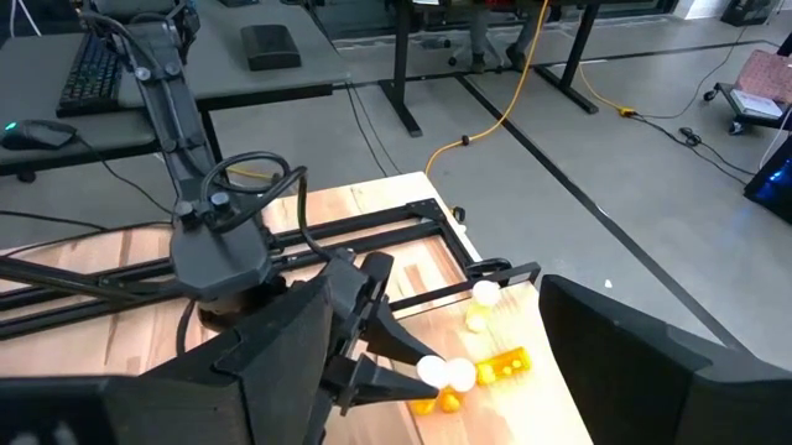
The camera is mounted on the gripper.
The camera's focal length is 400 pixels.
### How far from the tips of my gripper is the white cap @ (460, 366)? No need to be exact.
0.26 m

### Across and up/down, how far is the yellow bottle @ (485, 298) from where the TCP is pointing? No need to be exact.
Right by 0.07 m, down by 0.15 m

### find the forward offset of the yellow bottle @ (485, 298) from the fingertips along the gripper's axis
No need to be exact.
0.25 m

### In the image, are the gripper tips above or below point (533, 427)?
Above

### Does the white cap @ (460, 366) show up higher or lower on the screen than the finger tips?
Lower

